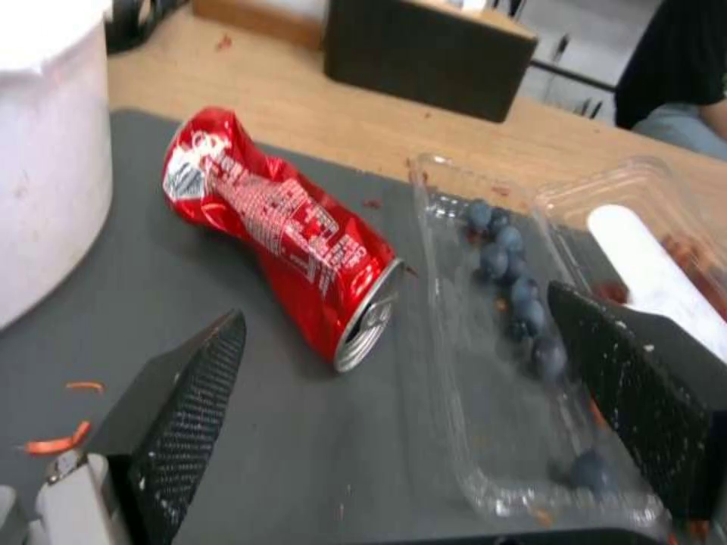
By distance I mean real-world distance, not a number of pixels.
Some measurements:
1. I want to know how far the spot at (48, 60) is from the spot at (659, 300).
Approx. 12.7in.
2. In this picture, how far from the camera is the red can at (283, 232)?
Approx. 6.8in.
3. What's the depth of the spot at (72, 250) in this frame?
Approx. 7.0in.
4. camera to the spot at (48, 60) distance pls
Approx. 5.1in.
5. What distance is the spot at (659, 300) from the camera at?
Approx. 9.1in.
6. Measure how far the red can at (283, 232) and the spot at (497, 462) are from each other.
Approx. 5.2in.
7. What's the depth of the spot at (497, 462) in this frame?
Approx. 7.1in.
